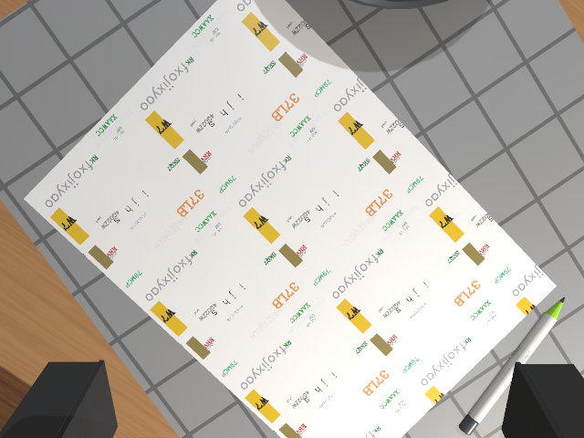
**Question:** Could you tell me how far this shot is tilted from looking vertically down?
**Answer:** About 6°.

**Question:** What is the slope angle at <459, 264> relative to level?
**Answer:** About 0°.

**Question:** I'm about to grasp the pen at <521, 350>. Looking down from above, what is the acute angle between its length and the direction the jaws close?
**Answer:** About 54°.

